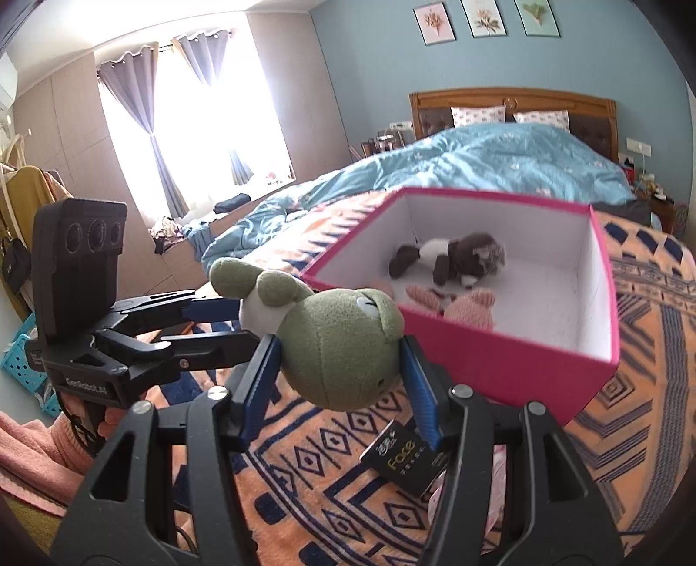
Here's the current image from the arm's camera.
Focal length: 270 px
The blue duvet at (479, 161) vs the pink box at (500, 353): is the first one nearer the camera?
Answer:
No.
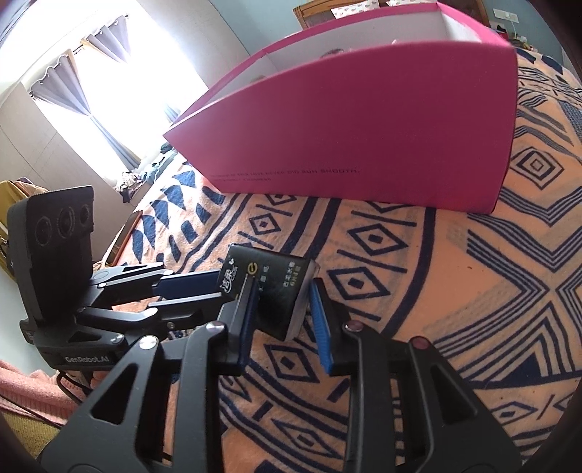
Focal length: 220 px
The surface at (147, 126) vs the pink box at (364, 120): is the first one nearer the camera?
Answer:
No.
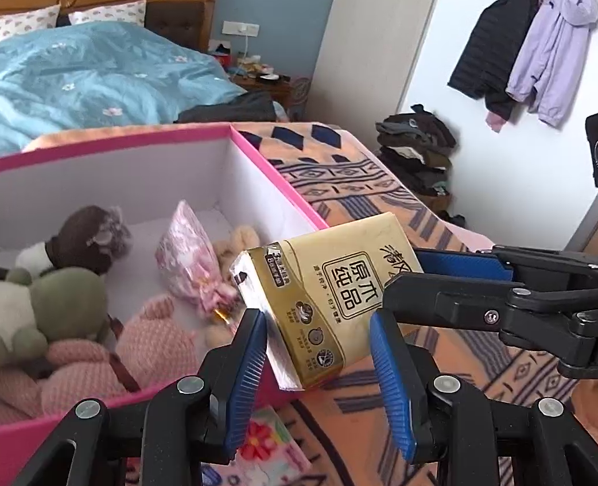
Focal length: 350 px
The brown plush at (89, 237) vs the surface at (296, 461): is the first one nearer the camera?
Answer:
No.
